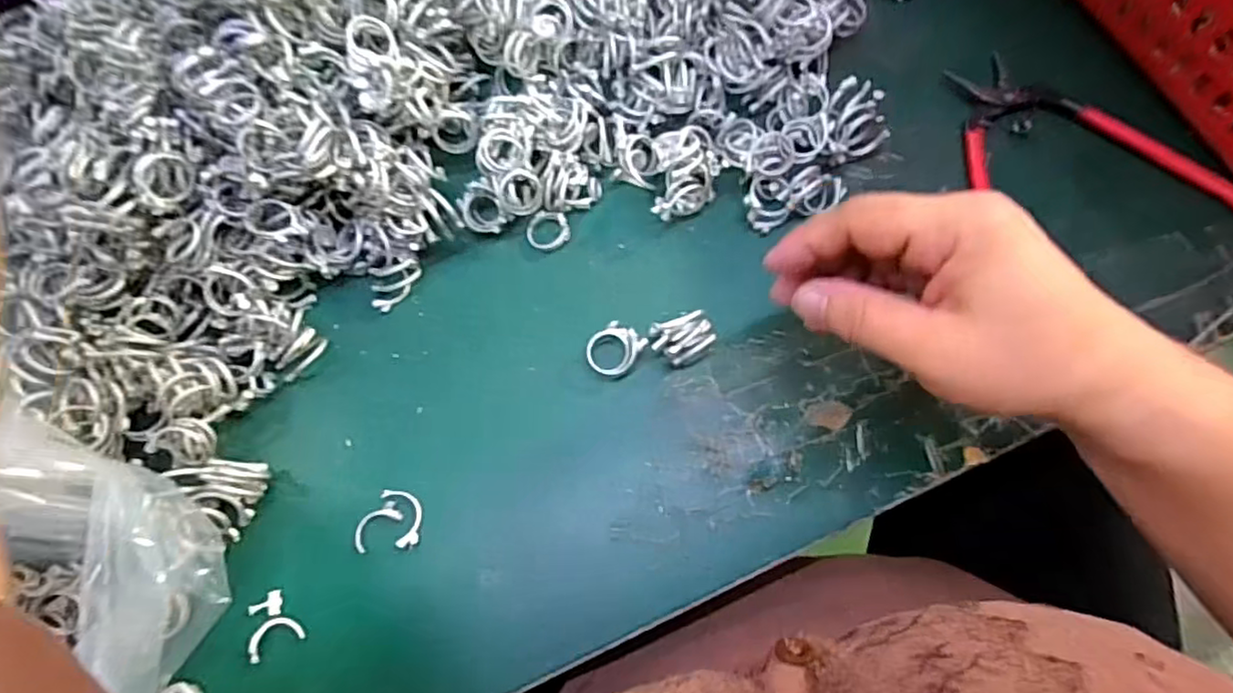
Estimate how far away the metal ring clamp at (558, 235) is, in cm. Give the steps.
Edges: (525, 232), (571, 232)
Physical size ≈ 2.4 cm
Size in the image = 571 − 525 = 46 px
Focal length ≈ 640 px
Distance from the camera = focal length × physical size ÷ size in the image = 640 × 2.4 ÷ 46 = 33.4 cm
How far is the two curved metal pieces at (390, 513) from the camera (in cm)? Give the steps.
Edges: (357, 524), (422, 524)
Physical size ≈ 3.0 cm
Size in the image = 422 − 357 = 65 px
Distance from the camera = focal length × physical size ÷ size in the image = 640 × 3.0 ÷ 65 = 29.5 cm
